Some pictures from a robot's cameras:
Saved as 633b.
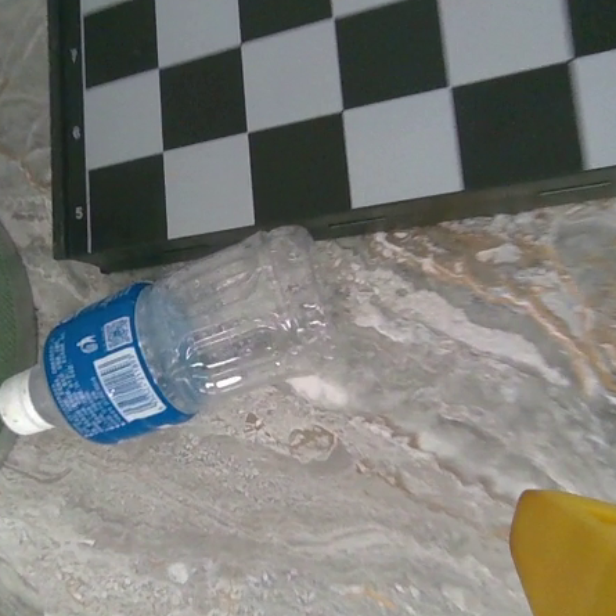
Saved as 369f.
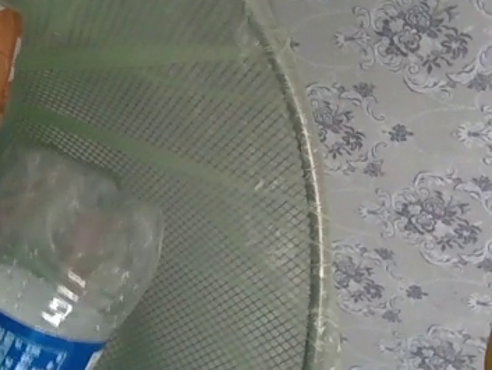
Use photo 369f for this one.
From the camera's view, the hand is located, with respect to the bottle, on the right.
